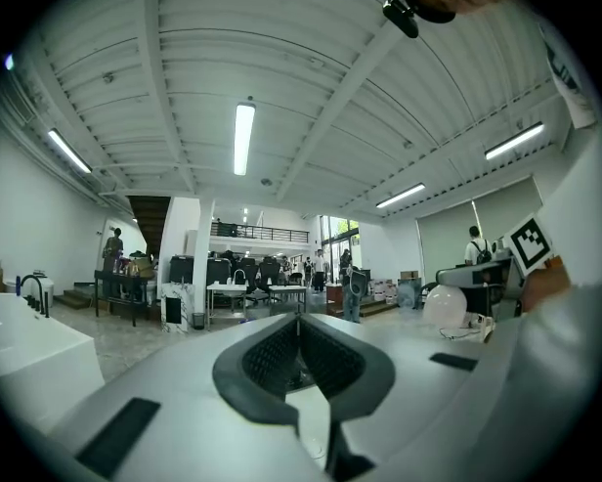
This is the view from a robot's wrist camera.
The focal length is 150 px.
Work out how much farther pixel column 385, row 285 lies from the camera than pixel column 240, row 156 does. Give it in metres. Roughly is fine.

Looks like 2.5 m.

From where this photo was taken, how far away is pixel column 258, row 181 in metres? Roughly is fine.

Roughly 3.1 m from the viewpoint.

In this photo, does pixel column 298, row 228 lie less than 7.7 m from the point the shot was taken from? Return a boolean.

True

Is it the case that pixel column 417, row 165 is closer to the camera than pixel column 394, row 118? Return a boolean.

False

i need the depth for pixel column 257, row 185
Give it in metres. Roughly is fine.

Maybe 3.3 m.

